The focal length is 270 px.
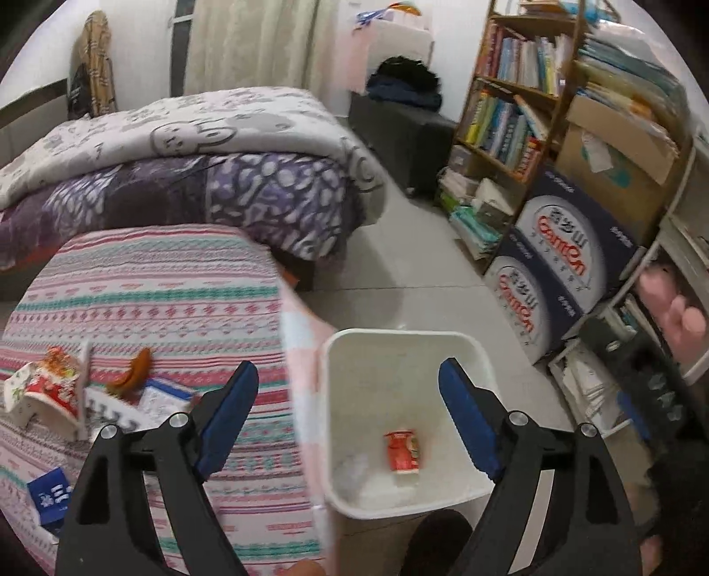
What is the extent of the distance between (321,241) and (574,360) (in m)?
0.750

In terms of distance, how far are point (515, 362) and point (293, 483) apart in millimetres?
707

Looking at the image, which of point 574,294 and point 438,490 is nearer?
point 438,490

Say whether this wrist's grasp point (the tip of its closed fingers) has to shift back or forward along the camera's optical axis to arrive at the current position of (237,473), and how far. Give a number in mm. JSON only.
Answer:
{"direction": "forward", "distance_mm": 73}

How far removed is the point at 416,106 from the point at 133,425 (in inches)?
74.42

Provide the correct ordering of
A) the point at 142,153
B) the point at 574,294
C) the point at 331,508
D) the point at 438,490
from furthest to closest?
the point at 574,294 → the point at 142,153 → the point at 438,490 → the point at 331,508

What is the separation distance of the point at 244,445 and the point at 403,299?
0.627 meters

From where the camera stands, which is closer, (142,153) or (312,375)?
(312,375)

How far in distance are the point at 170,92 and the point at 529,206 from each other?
2.846 metres

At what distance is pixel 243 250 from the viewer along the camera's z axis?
0.422 meters

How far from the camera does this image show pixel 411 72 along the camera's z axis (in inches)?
52.19

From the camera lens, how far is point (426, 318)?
0.739 metres

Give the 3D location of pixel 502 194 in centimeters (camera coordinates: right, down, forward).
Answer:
(55.4, -35.8, 82.9)

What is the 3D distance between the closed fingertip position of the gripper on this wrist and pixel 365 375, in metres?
0.297

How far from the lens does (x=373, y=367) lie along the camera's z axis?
15.66 inches

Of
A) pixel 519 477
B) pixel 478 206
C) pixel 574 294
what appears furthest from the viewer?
pixel 478 206

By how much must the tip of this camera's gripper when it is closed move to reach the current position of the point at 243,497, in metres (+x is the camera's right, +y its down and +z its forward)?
(-0.098, 0.155, 0.057)

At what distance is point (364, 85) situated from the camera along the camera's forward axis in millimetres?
1482

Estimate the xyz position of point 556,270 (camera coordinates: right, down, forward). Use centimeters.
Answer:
(56.7, -6.4, 58.7)

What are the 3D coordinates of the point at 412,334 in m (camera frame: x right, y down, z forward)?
(0.084, 0.054, 0.352)

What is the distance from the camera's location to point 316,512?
191 mm

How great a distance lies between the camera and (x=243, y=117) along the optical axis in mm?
502

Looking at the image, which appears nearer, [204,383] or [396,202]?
[204,383]

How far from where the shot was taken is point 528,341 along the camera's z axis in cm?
68.4

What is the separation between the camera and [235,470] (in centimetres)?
20.5

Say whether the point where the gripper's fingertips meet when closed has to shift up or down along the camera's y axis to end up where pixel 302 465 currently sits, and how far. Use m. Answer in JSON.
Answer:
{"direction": "down", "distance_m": 0.129}

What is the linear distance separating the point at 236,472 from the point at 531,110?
109.2 centimetres
